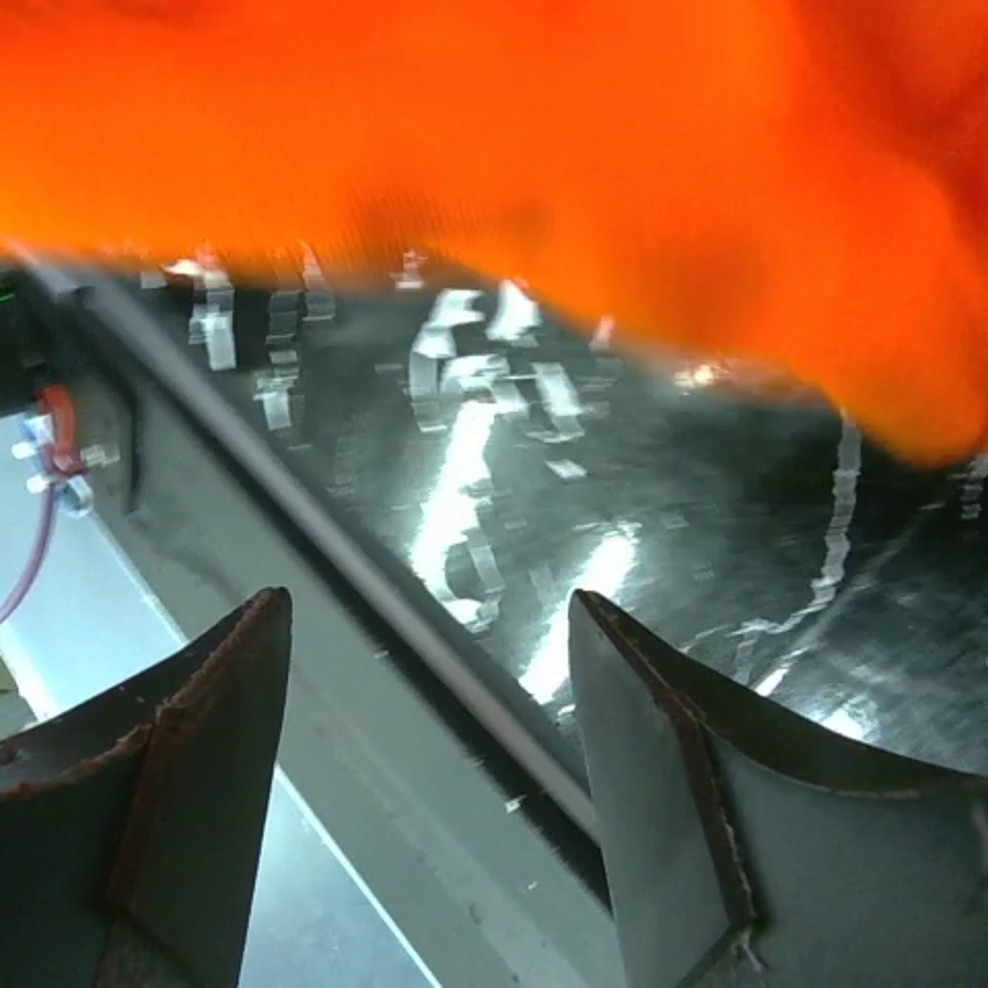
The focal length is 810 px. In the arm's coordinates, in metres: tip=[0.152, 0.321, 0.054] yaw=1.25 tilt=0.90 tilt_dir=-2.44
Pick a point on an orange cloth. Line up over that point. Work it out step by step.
Orange cloth: pixel (832, 190)
Where the gripper would land: (589, 524)
Error right in the image ≈ 0.043 m
Error up in the image ≈ 0.072 m
Image right, in the arm's axes = (cos(yaw), sin(yaw)) = (cos(1.25), sin(1.25)) = (0.315, 0.949)
Image up, in the arm's axes = (-sin(yaw), cos(yaw)) = (-0.949, 0.315)
Move = error right · image right + error up · image up = 0.043 · (0.315, 0.949) + 0.072 · (-0.949, 0.315) = (-0.055, 0.063) m
Target = tip + move = (0.152, 0.321) + (-0.055, 0.063) = (0.097, 0.384) m
Distance to move = √((-0.055)² + 0.063²) = 0.084 m
Lined up already (within 0.02 m)? 0.084 ≥ 0.02, so no
